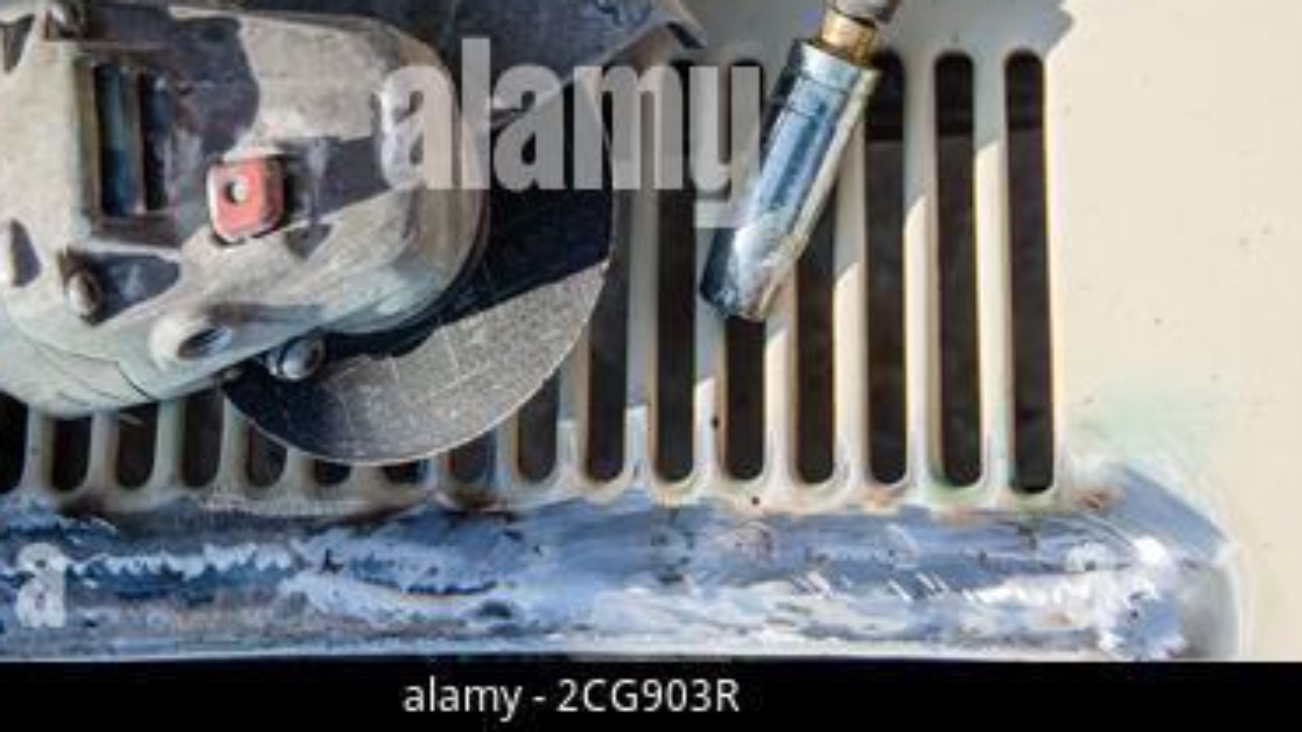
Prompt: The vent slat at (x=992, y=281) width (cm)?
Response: 0.7

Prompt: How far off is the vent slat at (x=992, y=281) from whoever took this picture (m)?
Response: 0.789

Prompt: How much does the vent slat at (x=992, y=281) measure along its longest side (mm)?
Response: 102

